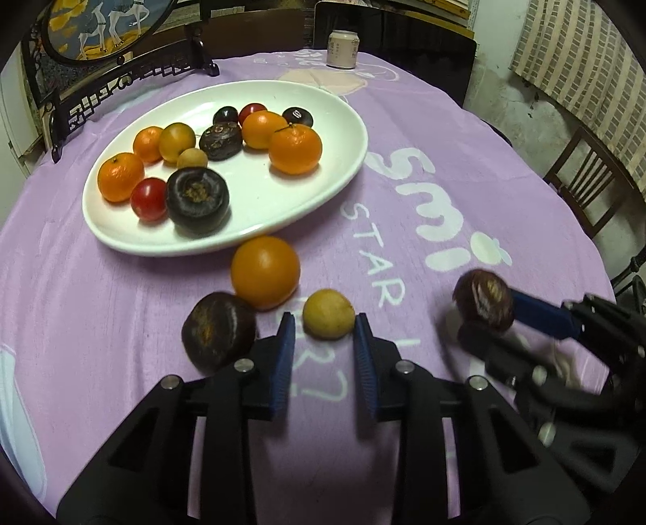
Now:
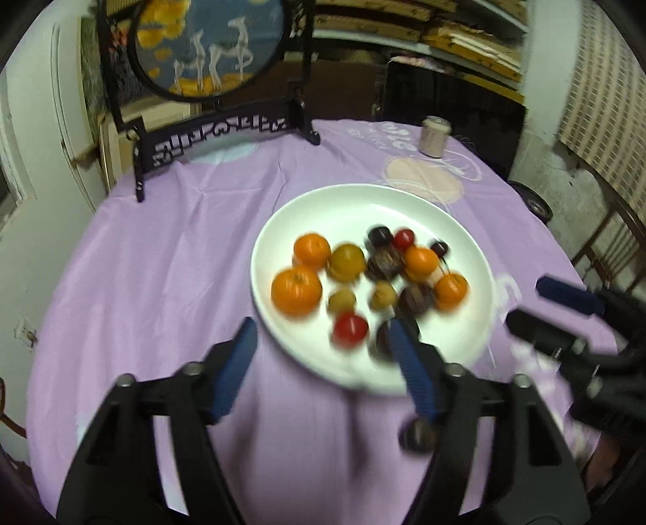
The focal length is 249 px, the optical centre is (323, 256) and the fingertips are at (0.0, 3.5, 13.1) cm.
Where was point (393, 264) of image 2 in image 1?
[222, 132]
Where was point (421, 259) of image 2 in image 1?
[259, 121]
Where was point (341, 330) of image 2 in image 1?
[137, 198]
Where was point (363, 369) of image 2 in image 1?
[162, 236]
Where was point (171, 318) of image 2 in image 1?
[46, 236]
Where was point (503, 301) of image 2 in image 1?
[404, 173]
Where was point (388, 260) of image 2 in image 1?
[218, 130]
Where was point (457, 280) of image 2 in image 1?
[298, 130]
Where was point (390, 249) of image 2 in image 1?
[227, 123]
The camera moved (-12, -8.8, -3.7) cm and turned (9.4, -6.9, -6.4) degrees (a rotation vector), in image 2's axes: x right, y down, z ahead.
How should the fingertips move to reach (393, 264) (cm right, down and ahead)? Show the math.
Same point in image 1: (222, 132)
Lens distortion: too large to triangulate
Depth ≈ 24.2 cm
Right of the camera ≈ 7.1 cm
Down from the camera ≈ 0.8 cm
From the fingertips = (right, down, depth) - fingertips = (7.1, 0.8, 24.2) - (0.0, 3.5, 13.1) = (7.1, -2.7, 11.1) cm
Between the fingers? no
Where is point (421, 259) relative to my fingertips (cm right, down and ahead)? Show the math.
Same point in image 1: (259, 121)
Lens distortion: too large to triangulate
Depth ≈ 23.8 cm
Right of the camera ≈ 10.0 cm
Down from the camera ≈ 0.3 cm
From the fingertips = (right, down, depth) - fingertips = (10.0, 0.3, 23.8) - (0.0, 3.5, 13.1) = (10.0, -3.2, 10.7) cm
Between the fingers? no
